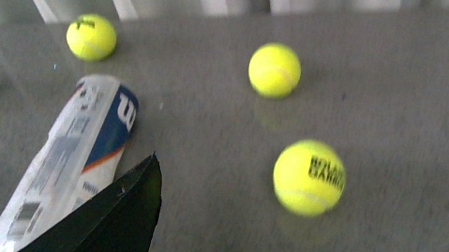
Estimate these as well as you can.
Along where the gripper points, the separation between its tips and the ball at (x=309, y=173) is 17.3 centimetres.
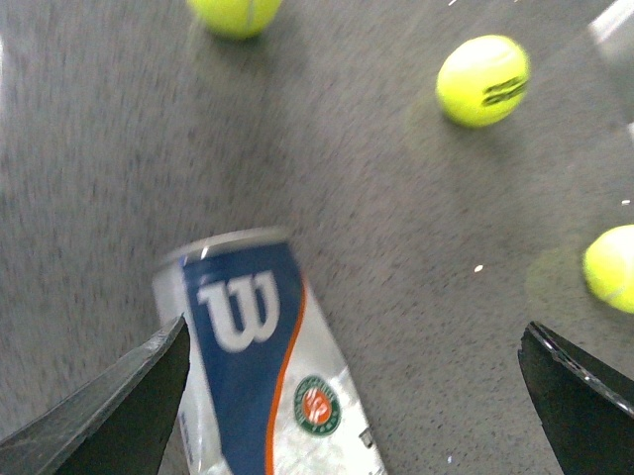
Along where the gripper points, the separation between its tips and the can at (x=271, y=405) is 4.2 centimetres.
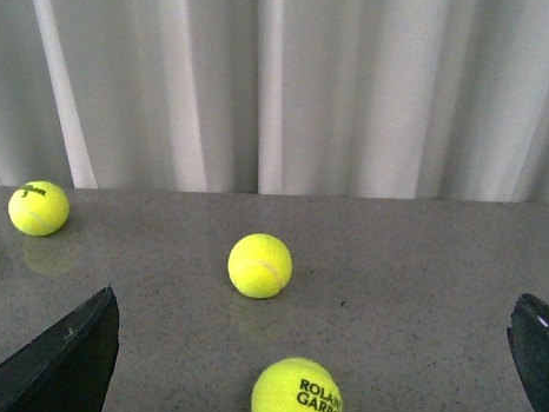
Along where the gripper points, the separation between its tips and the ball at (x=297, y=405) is 13.6 centimetres.
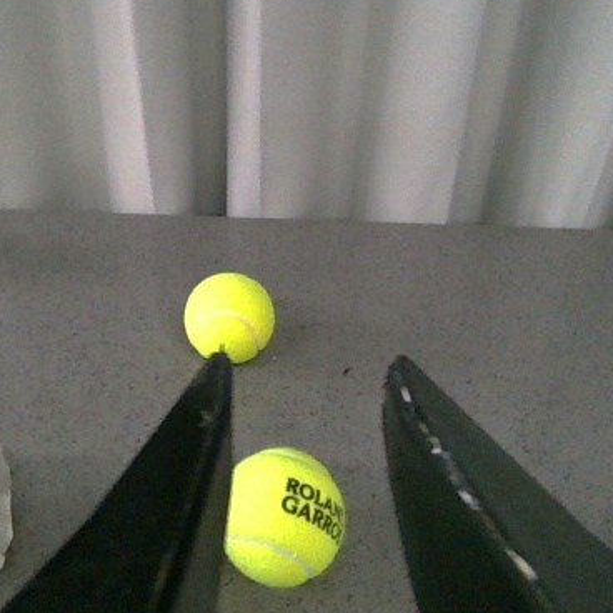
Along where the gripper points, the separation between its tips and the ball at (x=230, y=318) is 29.8 centimetres.
